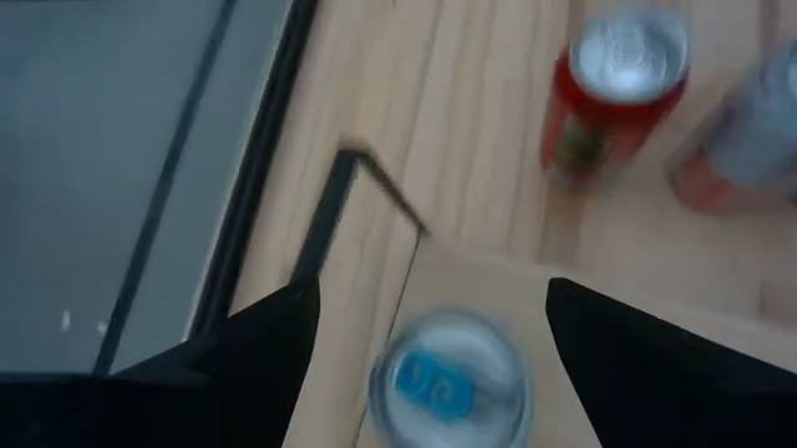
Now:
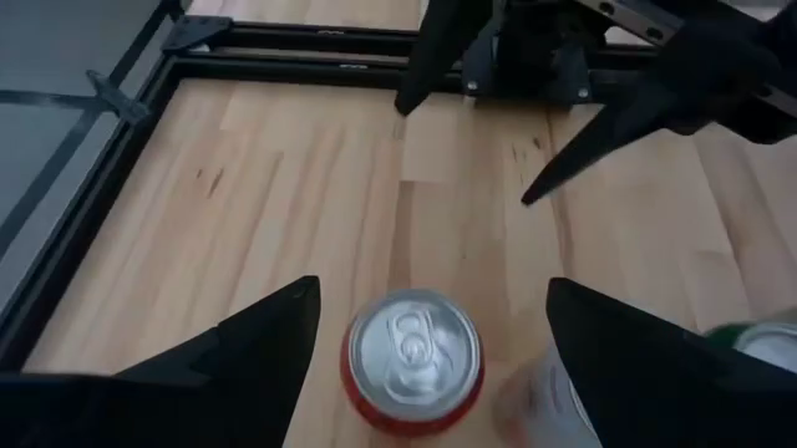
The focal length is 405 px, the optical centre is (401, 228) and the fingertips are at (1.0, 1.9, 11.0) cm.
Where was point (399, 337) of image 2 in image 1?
[612, 44]
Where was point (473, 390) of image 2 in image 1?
[675, 90]
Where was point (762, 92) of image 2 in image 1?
out of view
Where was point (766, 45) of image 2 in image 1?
out of view
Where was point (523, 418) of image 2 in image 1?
[713, 146]
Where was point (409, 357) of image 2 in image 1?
[621, 59]
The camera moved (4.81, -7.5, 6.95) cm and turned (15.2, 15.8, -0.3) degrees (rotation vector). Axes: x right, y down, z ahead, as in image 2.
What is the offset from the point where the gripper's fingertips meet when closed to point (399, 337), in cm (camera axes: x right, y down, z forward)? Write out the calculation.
Same point in image 1: (612, 44)
Lens distortion: small
With the camera's turn undone = (612, 44) rotated by (-15.2, -15.8, 0.3) degrees = (475, 174)
Disparity in y = 174 − 337 = -163 px
Pixels from centre = 174 − 228 = -54 px
Depth = (focal length × move down − pixels from centre × move ahead) ÷ disparity = (405 × (-7.5) − (-54) × 6.95) ÷ (-163) = (-3037.5 − (-375.3)) ÷ (-163) = -2662.2 ÷ (-163) = 16.3 cm
Right of the camera = (x − centre x) × depth ÷ focal length = (399 − 401) × 16.3 ÷ 405 = -0.1 cm
Down from the camera = (y − centre y) × depth ÷ focal length = (337 − 228) × 16.3 ÷ 405 = 4.4 cm
Offset = (right, down, depth) − fingertips = (-0.1, 4.4, 16.3) − (1.0, 1.9, 11.0) = (-1.1, 2.5, 5.3) cm
Between the fingers? no
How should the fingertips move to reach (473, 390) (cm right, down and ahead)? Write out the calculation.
Same point in image 1: (675, 90)
Lens distortion: small
With the camera's turn undone = (675, 90) rotated by (-15.2, -15.8, 0.3) degrees = (526, 214)
Disparity in y = 214 − 390 = -176 px
Pixels from centre = 214 − 228 = -14 px
Depth = (focal length × move down − pixels from centre × move ahead) ÷ disparity = (405 × (-7.5) − (-14) × 6.95) ÷ (-176) = (-3037.5 − (-97.3)) ÷ (-176) = -2940.2 ÷ (-176) = 16.7 cm
Right of the camera = (x − centre x) × depth ÷ focal length = (473 − 401) × 16.7 ÷ 405 = 3.0 cm
Down from the camera = (y − centre y) × depth ÷ focal length = (390 − 228) × 16.7 ÷ 405 = 6.7 cm
Offset = (right, down, depth) − fingertips = (3.0, 6.7, 16.7) − (1.0, 1.9, 11.0) = (2.0, 4.8, 5.7) cm
Between the fingers? no
